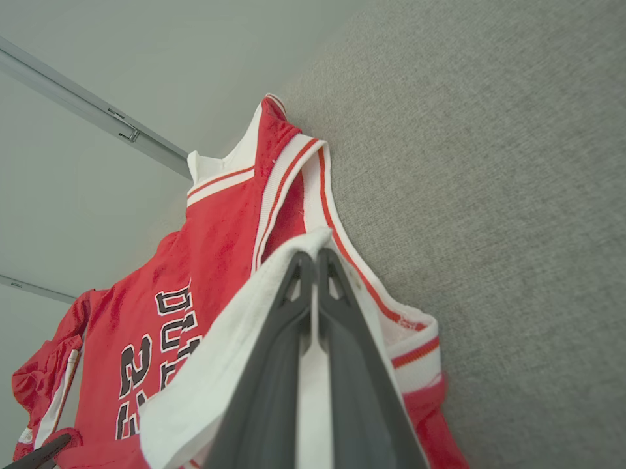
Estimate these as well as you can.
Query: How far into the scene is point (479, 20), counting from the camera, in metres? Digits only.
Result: 0.171
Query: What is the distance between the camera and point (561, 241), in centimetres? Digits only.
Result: 10.9
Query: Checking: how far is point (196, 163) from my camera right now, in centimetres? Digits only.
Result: 31.6
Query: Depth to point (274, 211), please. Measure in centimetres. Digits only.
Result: 19.6
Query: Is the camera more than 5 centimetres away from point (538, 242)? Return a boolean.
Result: True
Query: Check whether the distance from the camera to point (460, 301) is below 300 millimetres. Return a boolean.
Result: True
